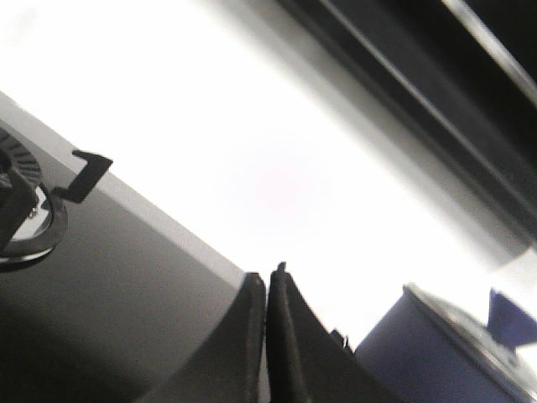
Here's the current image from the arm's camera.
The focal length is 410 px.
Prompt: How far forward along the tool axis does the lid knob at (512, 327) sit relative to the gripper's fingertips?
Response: Around 7.3 inches to go.

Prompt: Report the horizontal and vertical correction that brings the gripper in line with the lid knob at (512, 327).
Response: Needs 8.2 inches right and 6.4 inches down to point at the lid knob at (512, 327).

